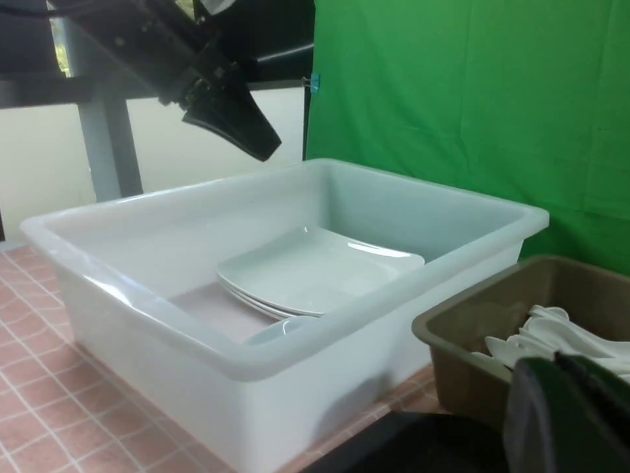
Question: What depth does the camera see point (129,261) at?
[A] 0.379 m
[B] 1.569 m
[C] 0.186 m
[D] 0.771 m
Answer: [D] 0.771 m

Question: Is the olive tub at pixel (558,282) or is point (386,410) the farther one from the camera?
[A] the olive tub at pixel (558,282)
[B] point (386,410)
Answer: [A] the olive tub at pixel (558,282)

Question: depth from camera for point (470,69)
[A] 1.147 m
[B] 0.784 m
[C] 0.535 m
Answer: [B] 0.784 m

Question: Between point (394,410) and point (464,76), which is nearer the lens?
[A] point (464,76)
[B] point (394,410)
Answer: [B] point (394,410)

